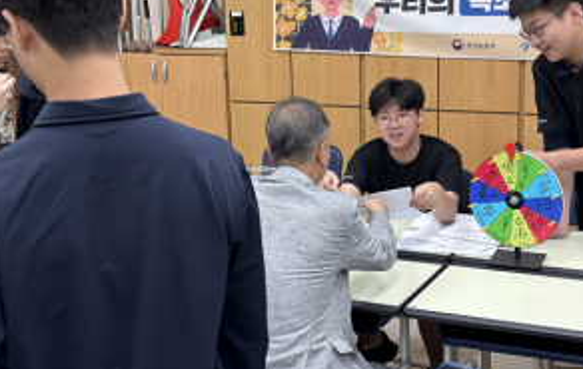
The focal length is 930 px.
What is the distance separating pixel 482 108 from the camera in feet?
16.6

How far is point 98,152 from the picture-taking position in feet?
3.87

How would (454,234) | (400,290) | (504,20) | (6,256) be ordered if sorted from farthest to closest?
1. (504,20)
2. (454,234)
3. (400,290)
4. (6,256)

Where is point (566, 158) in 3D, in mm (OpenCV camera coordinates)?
(862, -78, 2995)

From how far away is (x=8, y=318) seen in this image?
1201 mm

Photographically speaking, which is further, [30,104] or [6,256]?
[30,104]

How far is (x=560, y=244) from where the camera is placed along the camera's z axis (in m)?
3.12

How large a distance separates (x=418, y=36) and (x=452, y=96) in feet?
1.24

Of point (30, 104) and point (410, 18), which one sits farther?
point (410, 18)

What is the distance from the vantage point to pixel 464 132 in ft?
16.8

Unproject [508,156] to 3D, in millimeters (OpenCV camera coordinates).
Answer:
(637, -79, 2797)

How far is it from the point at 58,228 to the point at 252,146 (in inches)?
182

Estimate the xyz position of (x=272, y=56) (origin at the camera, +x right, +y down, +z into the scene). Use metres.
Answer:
(-0.12, -0.75, 5.59)

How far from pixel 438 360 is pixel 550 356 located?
1003 mm

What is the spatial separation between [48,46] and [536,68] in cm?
231

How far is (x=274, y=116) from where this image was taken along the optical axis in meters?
2.40

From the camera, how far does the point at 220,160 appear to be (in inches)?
49.9

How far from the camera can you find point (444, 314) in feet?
8.18

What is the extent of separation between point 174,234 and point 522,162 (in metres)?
1.79

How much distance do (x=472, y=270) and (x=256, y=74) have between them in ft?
9.94

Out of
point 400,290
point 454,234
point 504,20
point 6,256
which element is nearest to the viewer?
point 6,256

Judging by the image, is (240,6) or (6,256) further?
(240,6)

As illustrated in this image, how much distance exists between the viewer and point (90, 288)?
3.90 feet
